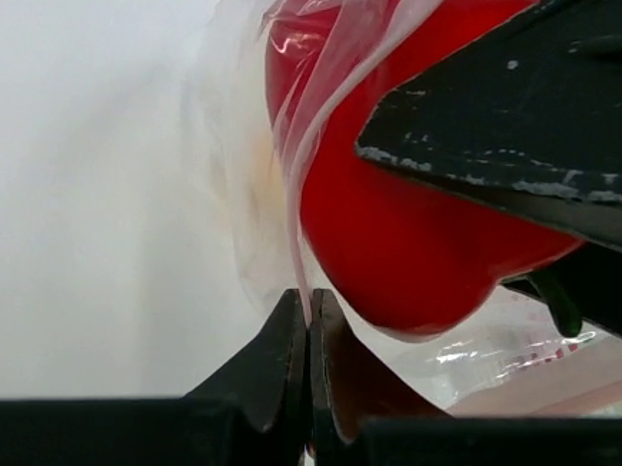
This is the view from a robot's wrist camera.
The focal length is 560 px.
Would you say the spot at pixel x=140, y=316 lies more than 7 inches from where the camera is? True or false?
true
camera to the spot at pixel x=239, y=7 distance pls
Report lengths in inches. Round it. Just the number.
19
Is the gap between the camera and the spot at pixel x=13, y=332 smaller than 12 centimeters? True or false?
false
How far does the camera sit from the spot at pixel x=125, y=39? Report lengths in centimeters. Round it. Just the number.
39
